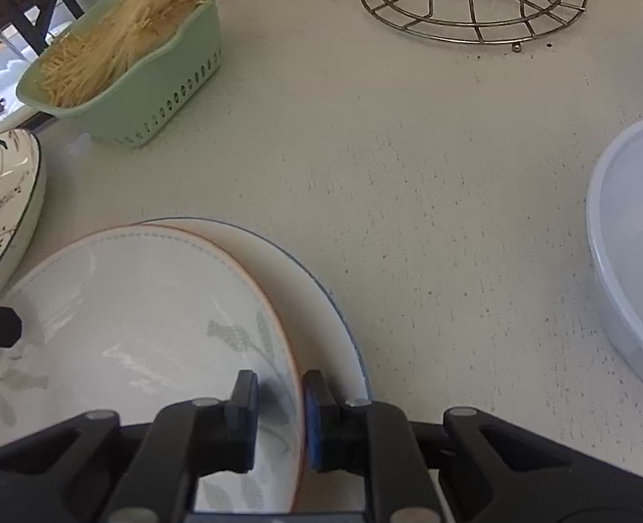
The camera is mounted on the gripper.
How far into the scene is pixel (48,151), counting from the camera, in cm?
About 33.1 centimetres
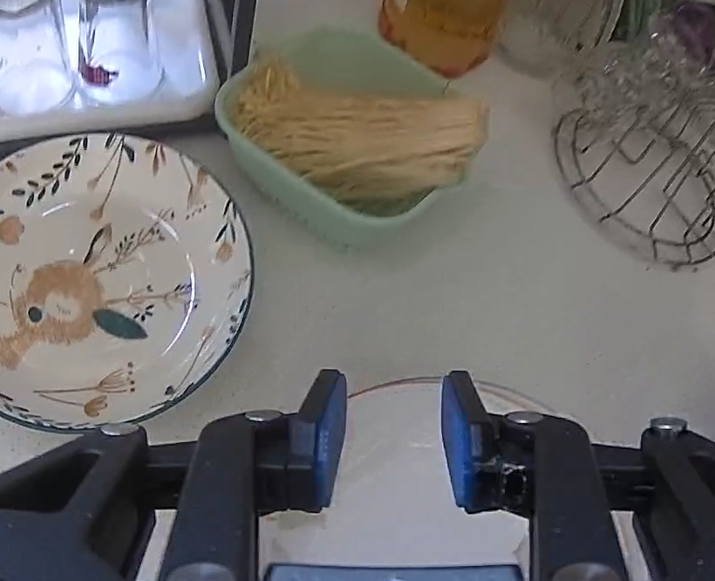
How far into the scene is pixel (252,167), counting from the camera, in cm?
About 35.7 centimetres
